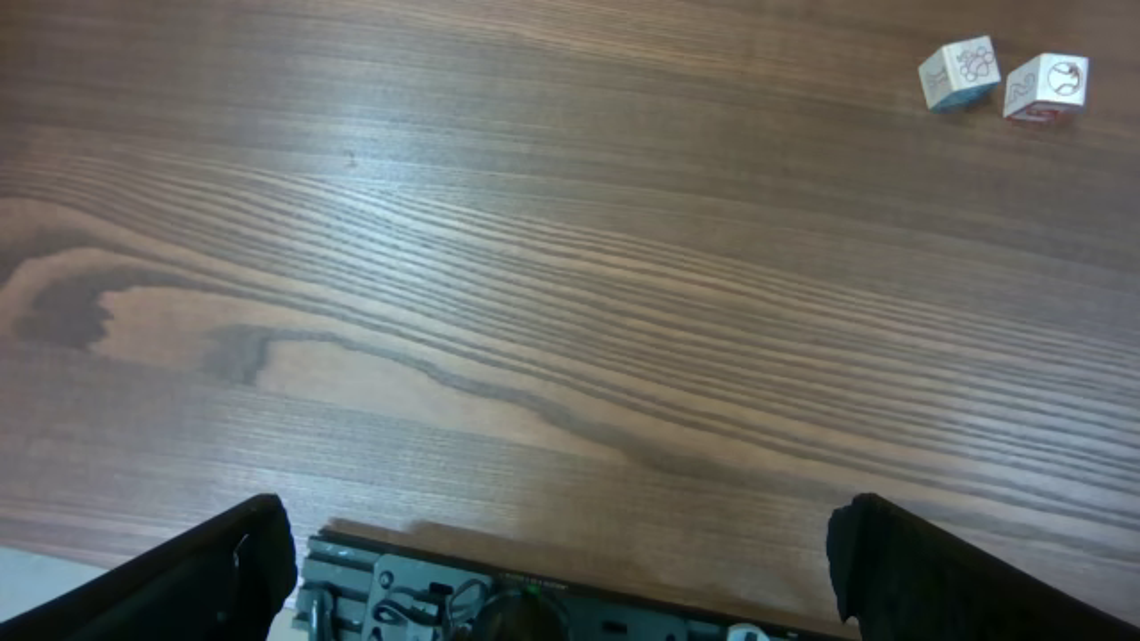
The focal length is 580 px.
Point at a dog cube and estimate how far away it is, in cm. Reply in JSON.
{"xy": [959, 73], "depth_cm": 35.9}
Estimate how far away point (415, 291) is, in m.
0.395
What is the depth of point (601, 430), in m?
0.385
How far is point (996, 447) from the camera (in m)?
0.373
